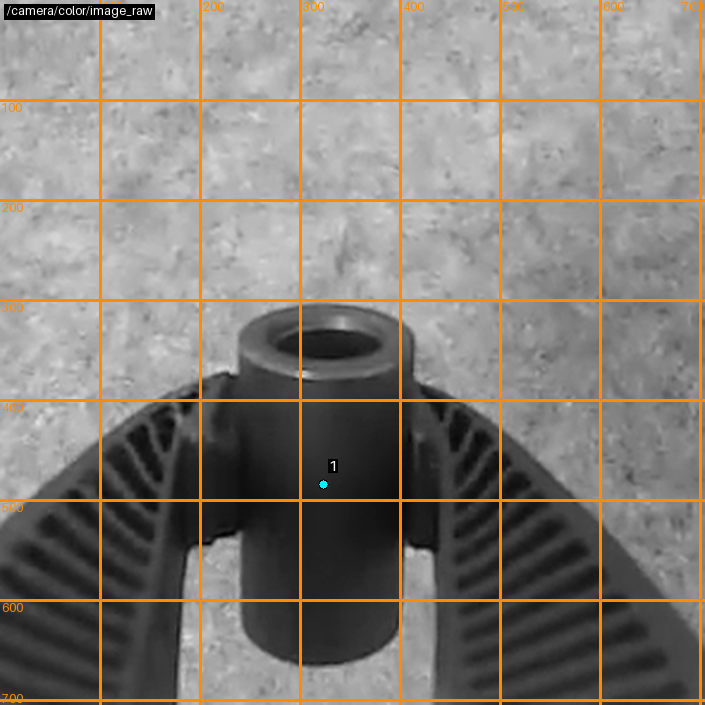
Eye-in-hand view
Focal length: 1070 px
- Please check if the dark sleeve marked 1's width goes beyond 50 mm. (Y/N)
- N
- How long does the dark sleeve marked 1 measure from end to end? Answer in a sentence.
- I'd put the dark sleeve marked 1 at 42 mm.
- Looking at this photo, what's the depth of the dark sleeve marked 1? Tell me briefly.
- About 120 mm.
